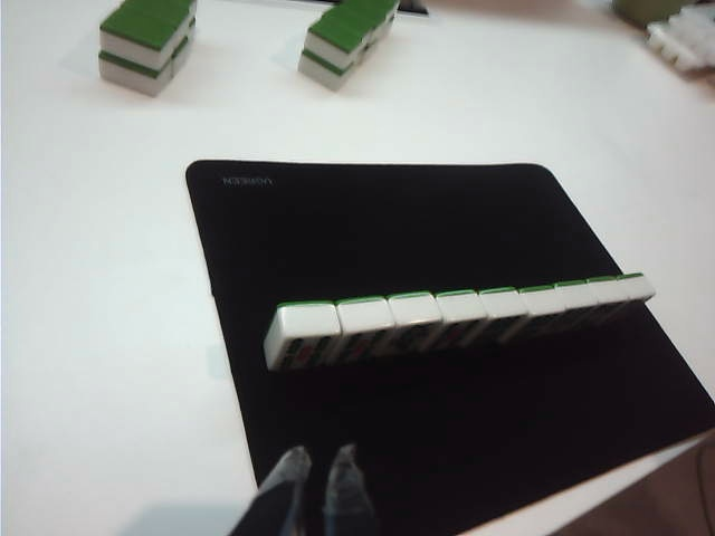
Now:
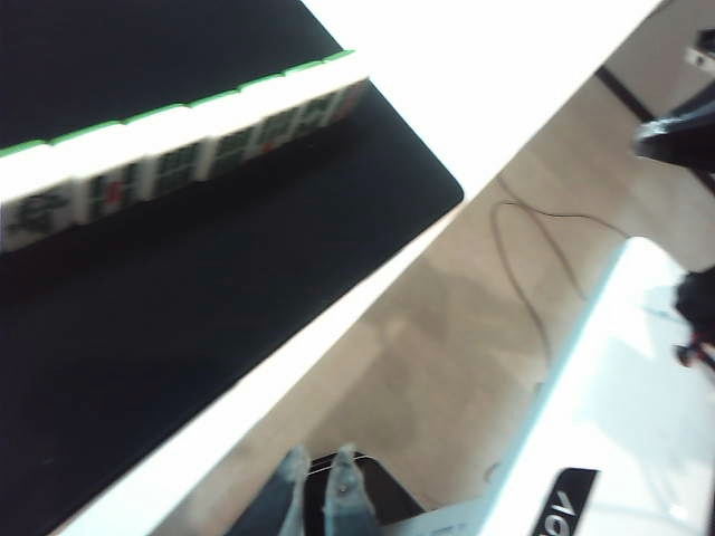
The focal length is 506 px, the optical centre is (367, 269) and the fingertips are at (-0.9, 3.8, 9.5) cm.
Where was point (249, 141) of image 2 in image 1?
[548, 323]
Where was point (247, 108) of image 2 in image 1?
[556, 300]
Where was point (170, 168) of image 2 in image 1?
[492, 328]
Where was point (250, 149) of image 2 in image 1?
[544, 329]
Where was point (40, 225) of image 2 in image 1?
[404, 344]
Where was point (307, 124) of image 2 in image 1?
[588, 321]
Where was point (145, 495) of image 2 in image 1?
out of view
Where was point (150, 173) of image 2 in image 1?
[479, 329]
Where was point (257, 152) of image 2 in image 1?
[546, 332]
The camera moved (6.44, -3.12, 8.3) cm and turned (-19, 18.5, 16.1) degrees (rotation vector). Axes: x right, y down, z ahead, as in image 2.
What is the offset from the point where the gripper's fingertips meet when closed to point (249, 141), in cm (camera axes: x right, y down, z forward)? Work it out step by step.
In image 1: (548, 323)
Lens distortion: small
With the camera's turn undone = (548, 323) rotated by (19, -18.5, -16.1) degrees = (365, 127)
Disparity in x = 365 - 249 = 116 px
Pixels from centre = 365 - 367 = -2 px
Depth = (focal length × move right - pixels from centre × move ahead) / disparity = (506 × 6.44 - (-2) × 8.3) / 116 = (3258.64 - (-16.6)) / 116 = 3275.24 / 116 = 28.2 cm
Right of the camera = (x - centre x) × depth / focal length = (249 - 367) × 28.2 / 506 = -6.6 cm
Down from the camera = (y - centre y) × depth / focal length = (141 - 269) × 28.2 / 506 = -7.1 cm
Offset = (right, down, depth) - fingertips = (-6.6, -7.1, 28.2) - (-0.9, 3.8, 9.5) = (-5.7, -10.9, 18.7) cm
Is that point where the fingertips would close? no
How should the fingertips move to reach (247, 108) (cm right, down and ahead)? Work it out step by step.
In image 1: (556, 300)
Lens distortion: small
With the camera's turn undone = (556, 300) rotated by (19, -18.5, -16.1) degrees = (367, 102)
Disparity in x = 367 - 247 = 120 px
Pixels from centre = 367 - 367 = 0 px
Depth = (focal length × move right - pixels from centre × move ahead) / disparity = (506 × 6.44 - 0 × 8.3) / 120 = (3258.64 - 0) / 120 = 3258.64 / 120 = 27.2 cm
Right of the camera = (x - centre x) × depth / focal length = (247 - 367) × 27.2 / 506 = -6.5 cm
Down from the camera = (y - centre y) × depth / focal length = (108 - 269) × 27.2 / 506 = -8.7 cm
Offset = (right, down, depth) - fingertips = (-6.5, -8.7, 27.2) - (-0.9, 3.8, 9.5) = (-5.6, -12.5, 17.7) cm
Is that point where the fingertips would close? no
